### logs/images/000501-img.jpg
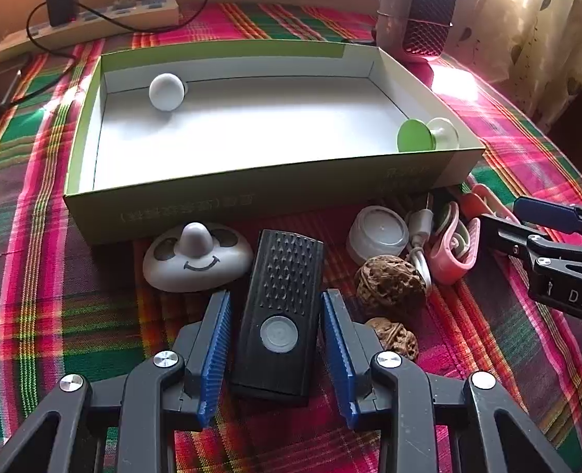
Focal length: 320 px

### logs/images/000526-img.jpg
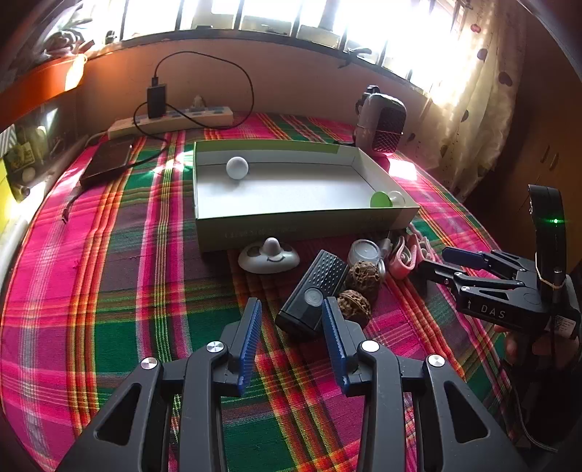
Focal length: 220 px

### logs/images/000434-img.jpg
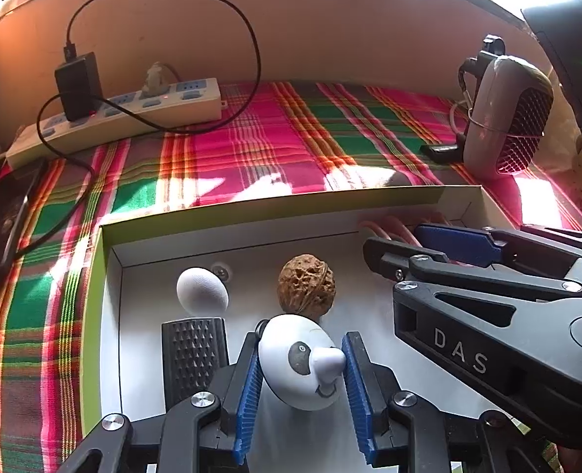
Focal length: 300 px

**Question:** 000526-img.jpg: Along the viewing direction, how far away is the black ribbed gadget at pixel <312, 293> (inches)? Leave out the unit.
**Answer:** 5.5

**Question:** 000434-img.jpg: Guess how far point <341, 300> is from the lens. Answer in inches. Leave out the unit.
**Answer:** 6.1

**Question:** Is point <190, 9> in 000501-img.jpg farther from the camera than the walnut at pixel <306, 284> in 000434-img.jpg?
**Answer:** yes

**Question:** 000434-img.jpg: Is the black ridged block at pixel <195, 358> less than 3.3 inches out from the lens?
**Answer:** no

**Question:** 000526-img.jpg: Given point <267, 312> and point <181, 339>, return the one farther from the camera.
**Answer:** point <267, 312>

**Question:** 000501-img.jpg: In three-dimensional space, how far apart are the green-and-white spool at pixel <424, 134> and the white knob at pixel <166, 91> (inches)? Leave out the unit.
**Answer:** 6.6

